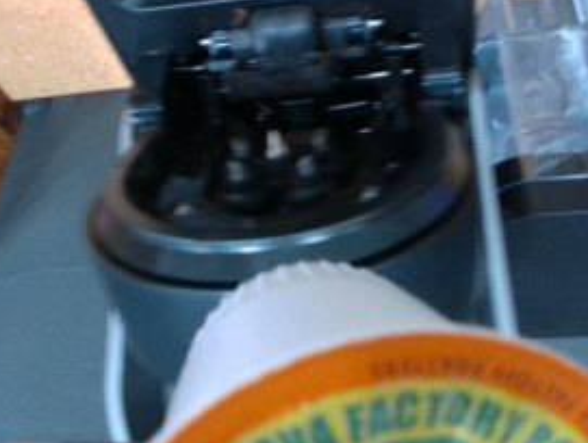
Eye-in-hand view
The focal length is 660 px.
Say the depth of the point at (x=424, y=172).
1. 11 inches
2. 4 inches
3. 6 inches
3
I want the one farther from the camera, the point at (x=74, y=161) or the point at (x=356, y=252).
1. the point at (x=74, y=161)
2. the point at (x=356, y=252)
1
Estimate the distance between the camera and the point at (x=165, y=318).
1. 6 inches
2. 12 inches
1
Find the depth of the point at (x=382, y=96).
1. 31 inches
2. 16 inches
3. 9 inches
3
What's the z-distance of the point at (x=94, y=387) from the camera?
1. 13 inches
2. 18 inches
2
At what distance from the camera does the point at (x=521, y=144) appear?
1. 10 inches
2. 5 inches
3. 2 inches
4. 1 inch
1
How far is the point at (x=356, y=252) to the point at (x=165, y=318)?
2 inches
